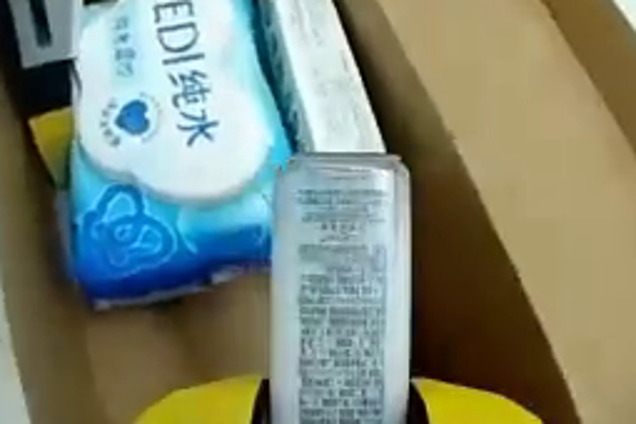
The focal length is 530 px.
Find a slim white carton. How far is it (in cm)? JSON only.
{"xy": [308, 53], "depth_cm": 21.5}
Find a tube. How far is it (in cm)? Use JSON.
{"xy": [335, 362], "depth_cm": 9.5}
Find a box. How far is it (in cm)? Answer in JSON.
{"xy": [622, 213], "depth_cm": 21.3}
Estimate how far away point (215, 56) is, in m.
0.208
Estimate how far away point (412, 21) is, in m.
0.206
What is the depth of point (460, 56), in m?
0.209
